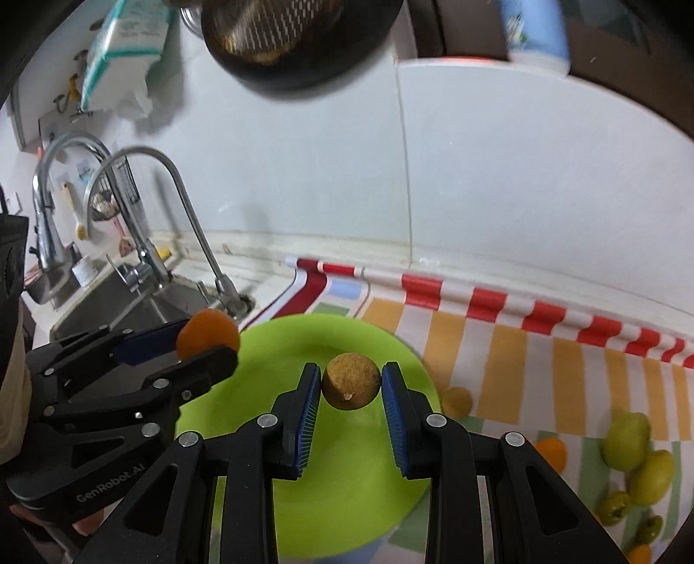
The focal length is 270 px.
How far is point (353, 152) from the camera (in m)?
0.234
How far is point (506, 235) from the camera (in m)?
0.217
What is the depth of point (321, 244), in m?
0.332
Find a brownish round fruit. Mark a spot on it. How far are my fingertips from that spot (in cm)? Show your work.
Where the fingertips would meet: pixel (353, 372), depth ≈ 12.9 cm
Brownish round fruit: pixel (350, 384), depth ≈ 10.9 cm
Ahead = object depth - fingertip depth = 10.9 - 12.9 = -2.0 cm
Right of the fingertips ≈ -0.1 cm
Down from the fingertips ≈ 0.0 cm
Straight-line distance = √(ahead² + right² + down²) = √((-2.0)² + (-0.1)² + 0.0²) = 2.0 cm
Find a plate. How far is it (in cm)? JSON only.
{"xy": [350, 496], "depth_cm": 14.5}
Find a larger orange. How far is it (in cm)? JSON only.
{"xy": [211, 328], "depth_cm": 13.5}
